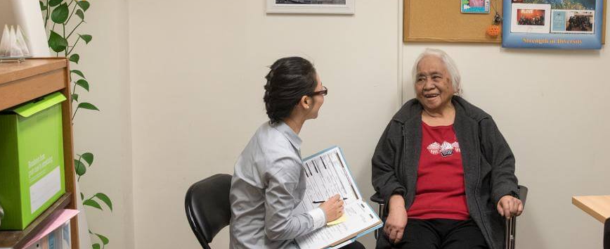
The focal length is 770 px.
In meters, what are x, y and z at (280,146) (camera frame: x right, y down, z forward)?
(-0.08, 0.07, 2.46)

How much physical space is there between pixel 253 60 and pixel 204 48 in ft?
0.71

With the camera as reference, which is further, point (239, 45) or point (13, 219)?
point (239, 45)

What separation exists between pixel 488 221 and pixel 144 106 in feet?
5.10

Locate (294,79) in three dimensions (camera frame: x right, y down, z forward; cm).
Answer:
(-3, -15, 253)

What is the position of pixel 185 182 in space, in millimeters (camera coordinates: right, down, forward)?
(-524, 257, 3483)

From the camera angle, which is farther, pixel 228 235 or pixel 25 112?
pixel 228 235

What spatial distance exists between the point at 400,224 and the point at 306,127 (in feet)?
2.38

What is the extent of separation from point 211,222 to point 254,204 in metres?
0.18

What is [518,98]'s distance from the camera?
3461 mm

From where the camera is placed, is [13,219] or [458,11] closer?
[13,219]

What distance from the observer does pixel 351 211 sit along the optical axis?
2683 millimetres

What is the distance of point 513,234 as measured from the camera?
292 centimetres

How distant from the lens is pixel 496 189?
3.01 metres

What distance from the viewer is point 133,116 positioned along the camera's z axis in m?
3.44

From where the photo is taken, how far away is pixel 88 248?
98.6 inches

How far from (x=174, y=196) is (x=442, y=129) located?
4.02 feet

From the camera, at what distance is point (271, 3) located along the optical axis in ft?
11.0

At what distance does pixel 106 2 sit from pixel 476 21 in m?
1.57

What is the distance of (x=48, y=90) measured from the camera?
1.83 meters

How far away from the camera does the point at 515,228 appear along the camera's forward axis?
3.18 meters
